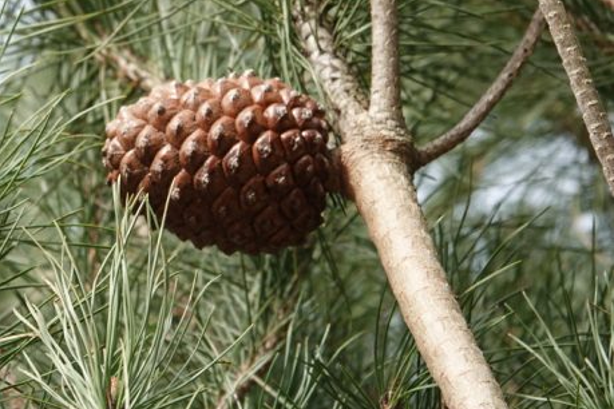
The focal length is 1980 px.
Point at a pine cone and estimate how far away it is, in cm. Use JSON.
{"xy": [226, 161], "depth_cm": 100.0}
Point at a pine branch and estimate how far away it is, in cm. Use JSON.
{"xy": [438, 313], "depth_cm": 89.8}
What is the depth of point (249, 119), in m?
1.002
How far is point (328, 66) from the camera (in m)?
1.058
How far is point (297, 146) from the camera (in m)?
0.990
